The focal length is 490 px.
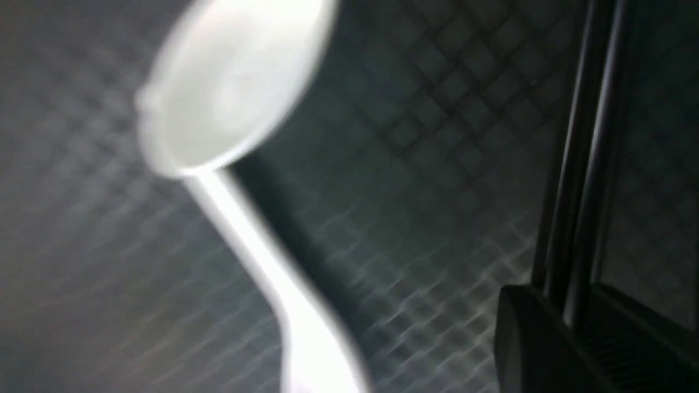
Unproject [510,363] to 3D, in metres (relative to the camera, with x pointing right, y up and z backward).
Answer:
(0.027, -0.027, -0.083)

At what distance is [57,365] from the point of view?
190 mm

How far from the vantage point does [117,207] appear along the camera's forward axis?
16.3cm

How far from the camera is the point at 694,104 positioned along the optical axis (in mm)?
151

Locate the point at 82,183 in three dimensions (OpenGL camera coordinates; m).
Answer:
(-0.086, 0.006, -0.160)

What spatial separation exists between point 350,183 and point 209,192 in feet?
0.152

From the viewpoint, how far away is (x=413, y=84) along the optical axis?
5.79 inches

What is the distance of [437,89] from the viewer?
0.149 meters

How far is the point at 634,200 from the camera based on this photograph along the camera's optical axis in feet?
0.530

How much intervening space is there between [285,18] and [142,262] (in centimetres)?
9.6

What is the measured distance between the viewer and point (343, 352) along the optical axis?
183mm

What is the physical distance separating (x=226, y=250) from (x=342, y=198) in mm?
45

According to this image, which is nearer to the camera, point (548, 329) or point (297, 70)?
point (548, 329)

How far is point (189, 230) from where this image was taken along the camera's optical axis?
16.7cm

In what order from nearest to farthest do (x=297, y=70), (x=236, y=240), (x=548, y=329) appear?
(x=548, y=329), (x=297, y=70), (x=236, y=240)

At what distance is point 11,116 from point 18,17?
0.030m

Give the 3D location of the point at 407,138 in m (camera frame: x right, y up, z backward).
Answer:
(0.018, 0.019, -0.153)

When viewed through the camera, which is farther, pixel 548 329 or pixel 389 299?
pixel 389 299

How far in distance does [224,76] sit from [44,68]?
2.07 inches

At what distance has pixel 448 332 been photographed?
7.15 inches

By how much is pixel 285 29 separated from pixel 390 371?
0.128 m

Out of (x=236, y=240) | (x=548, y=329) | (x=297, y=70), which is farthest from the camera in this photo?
(x=236, y=240)

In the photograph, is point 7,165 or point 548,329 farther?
point 7,165
